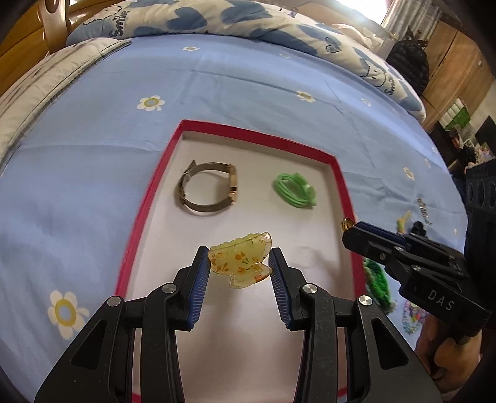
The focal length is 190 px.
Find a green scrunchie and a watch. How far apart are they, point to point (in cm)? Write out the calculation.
Green scrunchie: at (305, 199), depth ≈ 21.1 cm
Watch: at (193, 168), depth ≈ 19.7 cm
Gap in the image plane ≈ 12.9 cm
Depth gap = 21.1 - 19.7 = 1.4 cm
Distance = √(gap in the image plane² + depth gap²) = √(12.9² + 1.4²) = 13.0 cm
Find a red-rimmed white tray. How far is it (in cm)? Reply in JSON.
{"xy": [240, 354], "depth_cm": 12.0}
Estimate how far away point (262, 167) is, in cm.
23.1
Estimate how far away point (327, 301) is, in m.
0.07
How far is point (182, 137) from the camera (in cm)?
22.5
